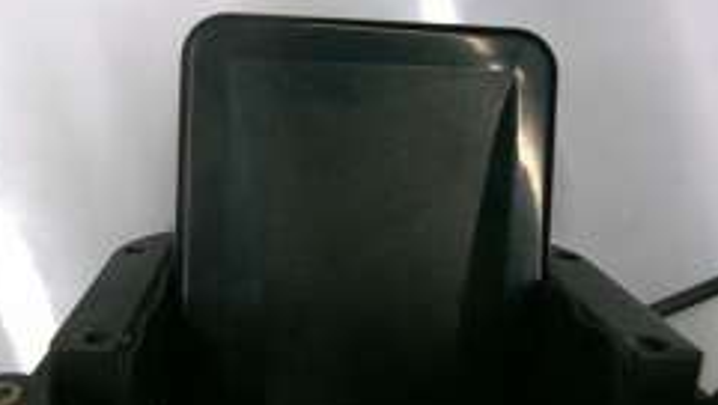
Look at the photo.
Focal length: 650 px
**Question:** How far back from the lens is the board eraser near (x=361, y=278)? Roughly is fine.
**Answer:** The camera is 8 centimeters from the board eraser near (x=361, y=278).

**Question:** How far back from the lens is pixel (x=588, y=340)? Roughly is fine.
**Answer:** The camera is 7 centimeters from pixel (x=588, y=340).

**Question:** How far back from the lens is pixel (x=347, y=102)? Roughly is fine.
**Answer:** The camera is 8 centimeters from pixel (x=347, y=102).

